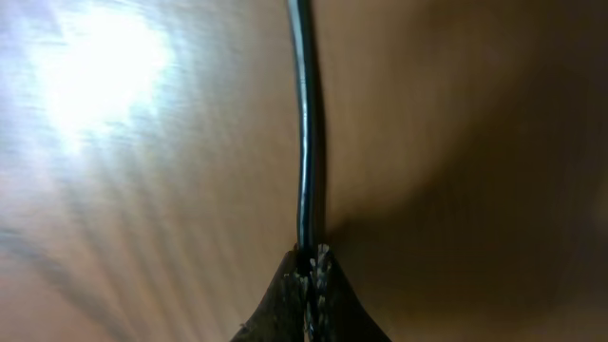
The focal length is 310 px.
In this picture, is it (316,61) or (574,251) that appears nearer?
(316,61)

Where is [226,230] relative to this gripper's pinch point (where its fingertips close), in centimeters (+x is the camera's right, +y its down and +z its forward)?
(-2.3, -1.6, 0.3)

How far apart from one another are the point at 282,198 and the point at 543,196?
0.082 m

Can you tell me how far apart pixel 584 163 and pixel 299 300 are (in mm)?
94

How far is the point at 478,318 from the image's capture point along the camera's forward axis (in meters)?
0.114

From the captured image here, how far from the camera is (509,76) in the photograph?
82 mm

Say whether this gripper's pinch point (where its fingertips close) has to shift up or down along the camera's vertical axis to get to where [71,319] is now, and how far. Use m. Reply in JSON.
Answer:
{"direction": "down", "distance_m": 0.019}

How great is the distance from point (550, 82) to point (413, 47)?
1.56 inches

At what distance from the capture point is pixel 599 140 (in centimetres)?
8.9

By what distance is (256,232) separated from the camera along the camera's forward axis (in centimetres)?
9.8

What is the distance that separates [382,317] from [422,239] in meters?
0.035

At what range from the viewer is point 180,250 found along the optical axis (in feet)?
0.329

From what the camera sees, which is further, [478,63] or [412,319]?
[412,319]

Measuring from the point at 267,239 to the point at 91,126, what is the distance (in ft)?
0.197

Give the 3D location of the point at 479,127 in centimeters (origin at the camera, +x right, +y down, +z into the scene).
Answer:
(5.0, -1.2, 8.7)

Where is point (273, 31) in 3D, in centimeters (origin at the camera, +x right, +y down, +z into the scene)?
(-0.7, -3.4, 7.7)

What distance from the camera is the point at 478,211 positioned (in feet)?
0.319

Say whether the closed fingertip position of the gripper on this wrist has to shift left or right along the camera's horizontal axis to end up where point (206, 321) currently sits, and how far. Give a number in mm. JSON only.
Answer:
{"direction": "left", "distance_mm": 34}

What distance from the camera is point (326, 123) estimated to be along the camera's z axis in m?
0.086

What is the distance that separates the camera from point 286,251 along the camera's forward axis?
0.101m

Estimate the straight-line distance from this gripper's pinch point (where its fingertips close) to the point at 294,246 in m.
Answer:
0.011

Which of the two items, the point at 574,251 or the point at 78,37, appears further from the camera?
the point at 574,251

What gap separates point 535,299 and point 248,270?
0.104 m

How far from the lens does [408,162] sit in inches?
3.56

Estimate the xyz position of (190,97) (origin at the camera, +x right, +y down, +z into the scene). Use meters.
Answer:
(-0.030, -0.019, 0.082)
